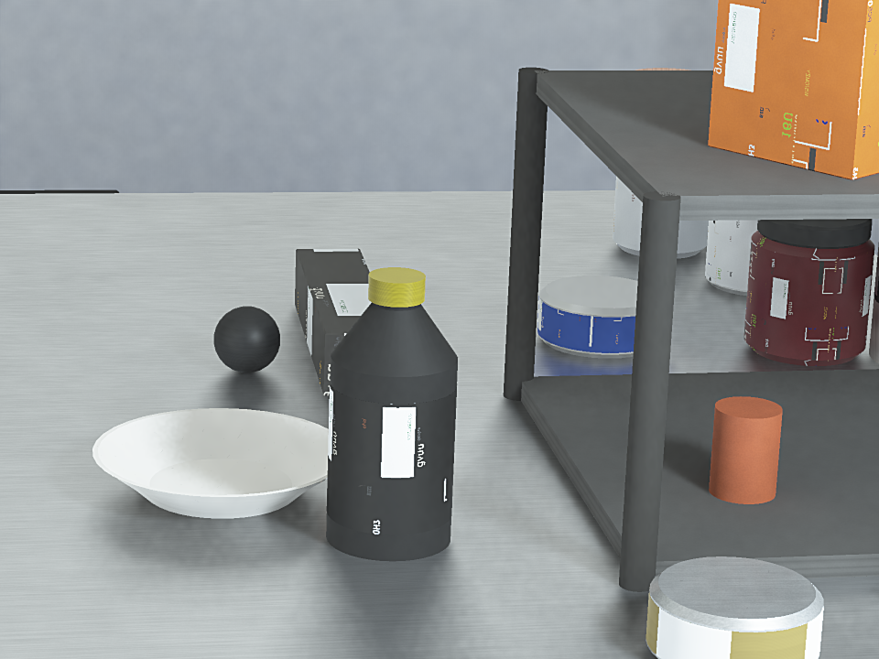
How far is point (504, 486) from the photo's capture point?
146.9 cm

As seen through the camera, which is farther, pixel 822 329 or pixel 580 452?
pixel 822 329

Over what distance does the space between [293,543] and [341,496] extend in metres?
0.041

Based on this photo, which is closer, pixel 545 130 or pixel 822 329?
pixel 545 130

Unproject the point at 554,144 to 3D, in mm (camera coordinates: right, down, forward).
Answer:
(213, -343, 4738)

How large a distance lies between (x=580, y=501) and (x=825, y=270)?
0.316 metres

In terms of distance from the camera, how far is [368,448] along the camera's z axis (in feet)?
4.395

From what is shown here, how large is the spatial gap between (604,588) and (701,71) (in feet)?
1.274

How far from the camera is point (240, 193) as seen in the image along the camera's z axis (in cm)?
208.2

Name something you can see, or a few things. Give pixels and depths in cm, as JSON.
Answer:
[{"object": "can", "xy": [733, 611], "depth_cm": 122.2}, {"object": "cylinder", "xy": [745, 449], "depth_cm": 141.1}]

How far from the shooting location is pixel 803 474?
1469mm

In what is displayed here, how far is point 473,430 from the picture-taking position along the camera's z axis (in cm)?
155.8

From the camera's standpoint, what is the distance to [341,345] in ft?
4.431

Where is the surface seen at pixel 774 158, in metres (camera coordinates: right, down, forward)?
(0.177, -0.090, 1.353)

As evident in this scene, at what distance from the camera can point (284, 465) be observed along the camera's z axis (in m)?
1.471

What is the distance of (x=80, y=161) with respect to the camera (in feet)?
15.202

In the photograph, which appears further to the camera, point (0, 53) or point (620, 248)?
point (0, 53)

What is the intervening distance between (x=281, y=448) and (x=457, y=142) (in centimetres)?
325.8
